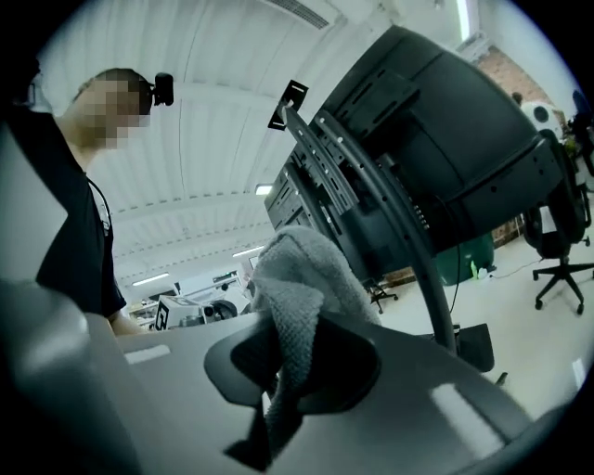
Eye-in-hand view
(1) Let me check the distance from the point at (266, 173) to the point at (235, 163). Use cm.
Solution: 66
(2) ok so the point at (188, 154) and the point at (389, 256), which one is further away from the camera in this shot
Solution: point at (188, 154)
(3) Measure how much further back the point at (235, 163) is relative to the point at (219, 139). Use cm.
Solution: 47
